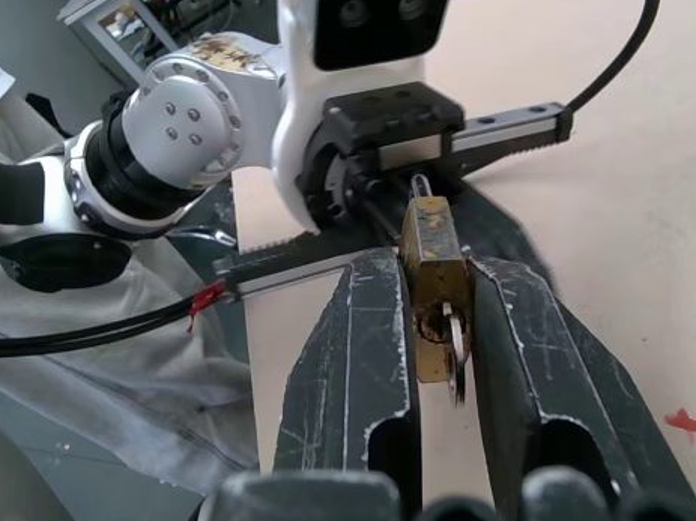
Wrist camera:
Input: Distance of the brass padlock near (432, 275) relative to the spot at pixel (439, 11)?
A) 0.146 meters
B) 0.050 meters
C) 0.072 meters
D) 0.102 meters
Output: D
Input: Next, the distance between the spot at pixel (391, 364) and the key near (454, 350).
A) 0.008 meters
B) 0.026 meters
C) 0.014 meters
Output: B
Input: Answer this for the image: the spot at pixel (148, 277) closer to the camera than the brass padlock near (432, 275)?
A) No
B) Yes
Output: A
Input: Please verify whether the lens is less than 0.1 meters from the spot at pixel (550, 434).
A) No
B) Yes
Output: B
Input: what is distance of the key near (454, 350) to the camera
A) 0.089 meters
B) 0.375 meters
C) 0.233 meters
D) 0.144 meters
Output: A
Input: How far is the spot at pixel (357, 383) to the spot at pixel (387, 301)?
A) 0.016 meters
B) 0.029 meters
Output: A
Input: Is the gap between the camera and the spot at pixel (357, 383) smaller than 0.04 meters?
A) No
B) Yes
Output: A
